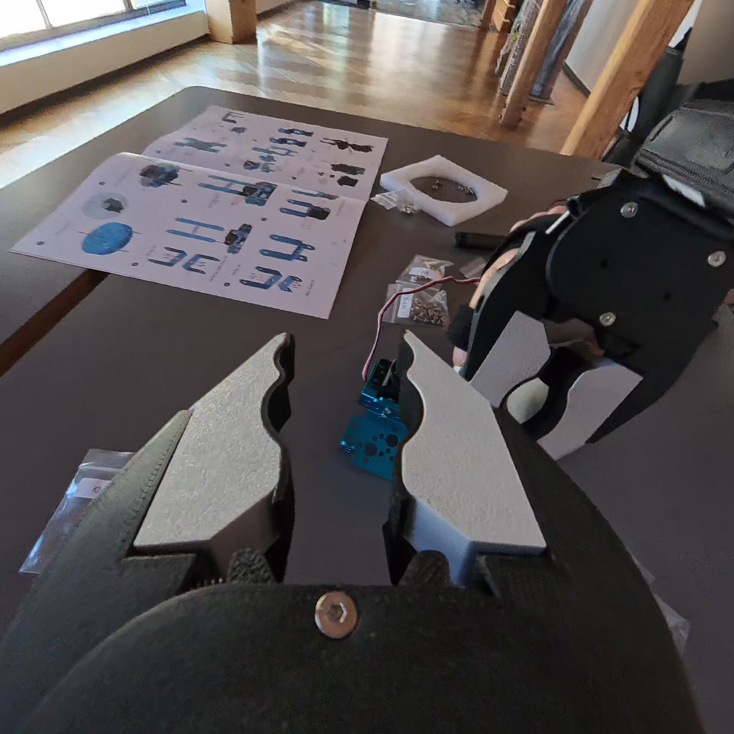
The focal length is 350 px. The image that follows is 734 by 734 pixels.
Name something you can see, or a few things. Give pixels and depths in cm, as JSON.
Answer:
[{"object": "blue metal bracket", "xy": [375, 440], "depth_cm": 22.1}, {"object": "black servo", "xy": [383, 374], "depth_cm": 21.2}, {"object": "black rod", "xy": [478, 239], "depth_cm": 38.4}, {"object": "dark table", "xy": [154, 379], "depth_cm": 23.5}, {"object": "open instruction sheet", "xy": [199, 228], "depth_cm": 34.0}]

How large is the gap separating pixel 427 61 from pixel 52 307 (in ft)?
20.665

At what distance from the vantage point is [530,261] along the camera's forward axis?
156mm

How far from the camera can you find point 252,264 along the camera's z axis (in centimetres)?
32.3

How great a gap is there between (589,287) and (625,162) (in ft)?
7.930

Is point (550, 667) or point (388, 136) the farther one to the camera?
point (388, 136)

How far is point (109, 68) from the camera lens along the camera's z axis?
3.276 meters

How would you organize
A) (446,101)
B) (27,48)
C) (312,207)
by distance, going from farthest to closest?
(446,101) > (27,48) > (312,207)

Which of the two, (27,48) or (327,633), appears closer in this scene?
(327,633)

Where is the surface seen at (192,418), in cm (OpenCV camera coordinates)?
(-4.5, 1.3, 8.8)

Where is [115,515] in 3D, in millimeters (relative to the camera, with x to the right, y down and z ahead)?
(-48, 29, 65)

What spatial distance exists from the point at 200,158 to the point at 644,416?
21.09 inches

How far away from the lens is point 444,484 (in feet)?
0.243

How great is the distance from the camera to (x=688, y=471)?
0.840 feet

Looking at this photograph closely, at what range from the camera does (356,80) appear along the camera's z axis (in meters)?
4.101

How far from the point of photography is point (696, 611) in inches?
7.85

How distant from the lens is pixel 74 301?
0.280 meters

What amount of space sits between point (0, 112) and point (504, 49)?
17.680 ft
